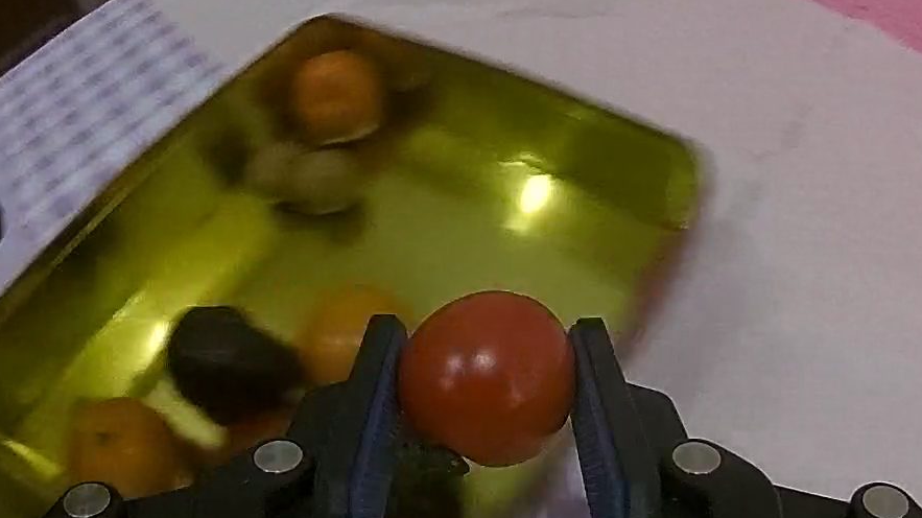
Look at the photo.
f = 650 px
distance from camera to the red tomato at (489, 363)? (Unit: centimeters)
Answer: Close to 9.9 centimeters.
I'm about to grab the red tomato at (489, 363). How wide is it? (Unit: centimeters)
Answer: Something like 2.9 centimeters.
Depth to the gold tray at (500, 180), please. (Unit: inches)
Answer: It's roughly 9.8 inches from the lens.
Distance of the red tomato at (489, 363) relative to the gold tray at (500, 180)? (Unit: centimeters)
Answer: Best guess: 15.3 centimeters.
